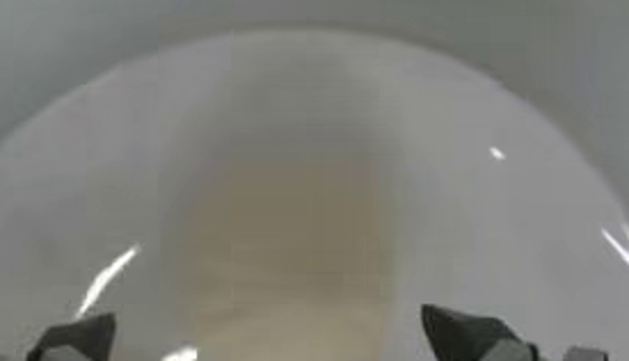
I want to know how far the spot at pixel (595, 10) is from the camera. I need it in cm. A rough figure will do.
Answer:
33 cm.
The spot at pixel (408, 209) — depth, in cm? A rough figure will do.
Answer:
29 cm.
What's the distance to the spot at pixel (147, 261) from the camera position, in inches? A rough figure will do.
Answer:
10 in.
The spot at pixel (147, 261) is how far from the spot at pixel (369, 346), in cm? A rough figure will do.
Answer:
9 cm.
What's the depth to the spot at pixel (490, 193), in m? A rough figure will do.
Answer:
0.30 m.
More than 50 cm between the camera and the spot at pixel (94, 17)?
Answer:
No.
